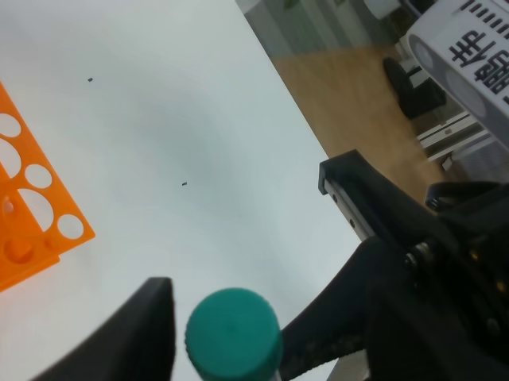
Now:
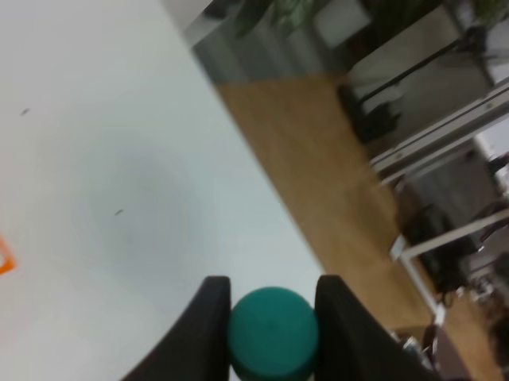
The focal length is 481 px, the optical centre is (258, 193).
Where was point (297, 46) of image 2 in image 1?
[342, 17]
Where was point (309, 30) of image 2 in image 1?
[355, 0]
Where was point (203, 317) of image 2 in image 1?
on the gripper
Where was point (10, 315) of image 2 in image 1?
[85, 285]
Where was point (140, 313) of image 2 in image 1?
[207, 287]
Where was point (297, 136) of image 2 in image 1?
[342, 110]
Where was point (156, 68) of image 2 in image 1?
[215, 36]
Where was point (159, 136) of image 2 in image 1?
[220, 107]
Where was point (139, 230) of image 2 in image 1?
[204, 202]
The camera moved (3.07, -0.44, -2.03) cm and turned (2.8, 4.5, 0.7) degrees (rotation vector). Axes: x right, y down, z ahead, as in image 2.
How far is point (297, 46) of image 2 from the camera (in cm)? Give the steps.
In image 1: (342, 17)
Lens distortion: small
Without the rotation = (342, 17) rotated by (-2.8, -4.5, -0.7) degrees = (301, 44)
Disparity in x = 301 − 297 = 4 px, too small to triangulate
Depth by eye ≈ 394.9 cm
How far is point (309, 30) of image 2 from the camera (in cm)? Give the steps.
In image 1: (355, 0)
Lens distortion: small
Without the rotation = (355, 0) rotated by (-2.8, -4.5, -0.7) degrees = (313, 28)
Disparity in x = 313 − 309 = 4 px, too small to triangulate
Depth by eye ≈ 451.4 cm
